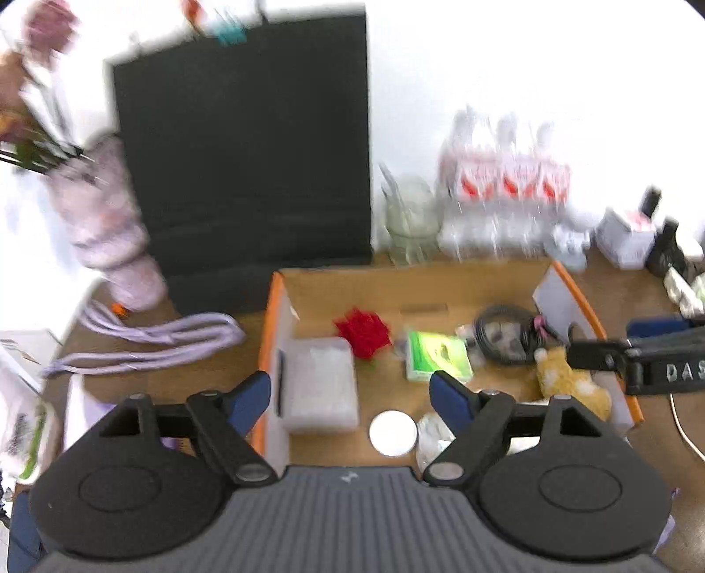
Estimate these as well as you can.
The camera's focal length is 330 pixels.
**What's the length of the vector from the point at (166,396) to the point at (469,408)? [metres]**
approx 0.322 metres

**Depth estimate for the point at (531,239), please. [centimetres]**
Depth: 45.1 centimetres.

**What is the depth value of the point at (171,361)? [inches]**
Around 13.0 inches.

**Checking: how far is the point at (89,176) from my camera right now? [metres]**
Depth: 0.251 metres.

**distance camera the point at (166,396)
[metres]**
Roughly 0.301 metres from the viewpoint.

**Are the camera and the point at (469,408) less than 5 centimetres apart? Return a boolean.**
False

